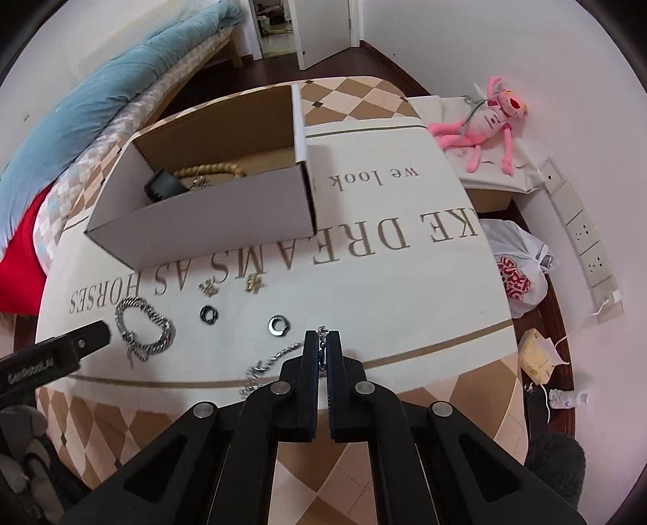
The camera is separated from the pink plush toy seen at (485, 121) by 0.497 meters.
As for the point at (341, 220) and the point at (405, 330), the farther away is the point at (341, 220).
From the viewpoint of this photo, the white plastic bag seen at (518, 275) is 0.419 meters away.
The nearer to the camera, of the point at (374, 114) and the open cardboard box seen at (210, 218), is the open cardboard box seen at (210, 218).
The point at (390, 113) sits 0.251 meters from the camera.
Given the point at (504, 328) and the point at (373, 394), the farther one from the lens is the point at (504, 328).
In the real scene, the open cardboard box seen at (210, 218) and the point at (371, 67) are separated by 1.836 meters, point to point.
